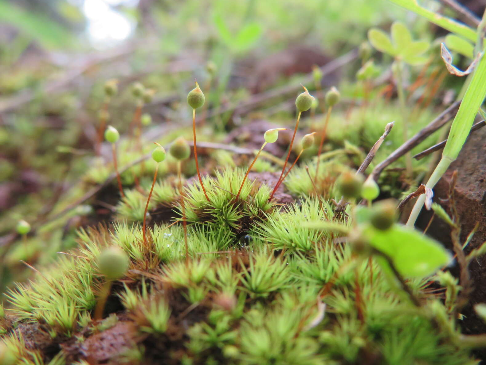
The depth of the thin brown branch at (416, 138) is 42 millimetres.
From the lens, the thin brown stalk at (183, 208) is about 38 millimetres away.
A string stretched from the thin brown stalk at (183, 208) to the thin brown branch at (416, 138) would measure 24 millimetres.
The z-distance from the camera to the broad green leaf at (478, 84) is 38 millimetres.
The distance from the small green seedling at (400, 57) to the broad green leaf at (478, 84) is 17 millimetres.
Of the two, the small green seedling at (400, 57) and the spot at pixel (349, 341), the farther is the small green seedling at (400, 57).
